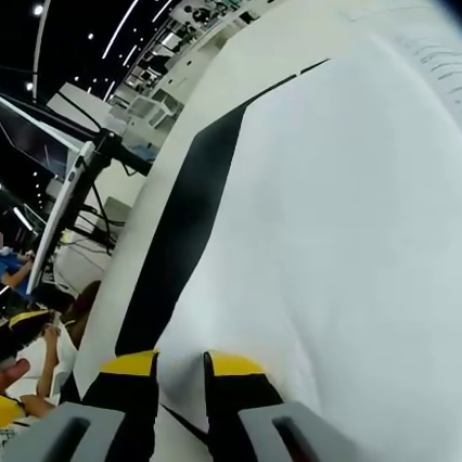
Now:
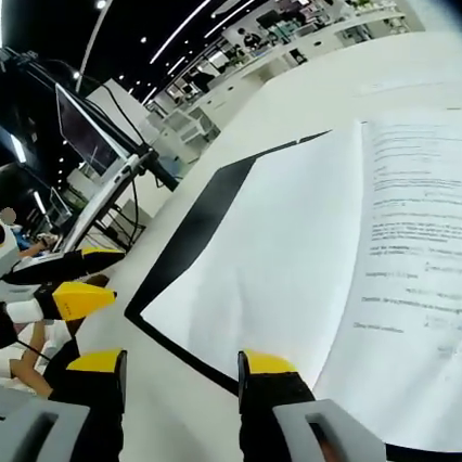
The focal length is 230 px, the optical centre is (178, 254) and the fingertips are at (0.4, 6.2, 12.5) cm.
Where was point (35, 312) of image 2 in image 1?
out of view
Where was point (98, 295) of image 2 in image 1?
[8, 408]
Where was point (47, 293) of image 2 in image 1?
out of view
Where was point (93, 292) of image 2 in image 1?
[3, 404]
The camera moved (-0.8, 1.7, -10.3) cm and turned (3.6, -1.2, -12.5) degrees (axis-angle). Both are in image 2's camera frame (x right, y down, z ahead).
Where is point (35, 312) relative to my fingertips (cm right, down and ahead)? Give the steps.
In image 1: out of view, so can't triangulate
Depth by eye ~ 14.8 cm
Right of the camera ~ -11.0 cm
Down from the camera ~ 4.5 cm
Offset = (right, down, depth) - fingertips = (-11.0, 4.5, 14.8) - (0.4, 6.2, 12.5) = (-11.4, -1.7, 2.3) cm
Between the fingers? no
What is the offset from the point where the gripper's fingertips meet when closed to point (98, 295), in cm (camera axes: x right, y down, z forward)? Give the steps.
In image 1: (8, 408)
Lens distortion: too large to triangulate
Depth by eye ~ 15.6 cm
Right of the camera ~ -5.7 cm
Down from the camera ~ 3.0 cm
Offset = (right, down, depth) - fingertips = (-5.7, 3.0, 15.6) - (0.4, 6.2, 12.5) = (-6.1, -3.2, 3.1) cm
Between the fingers? no
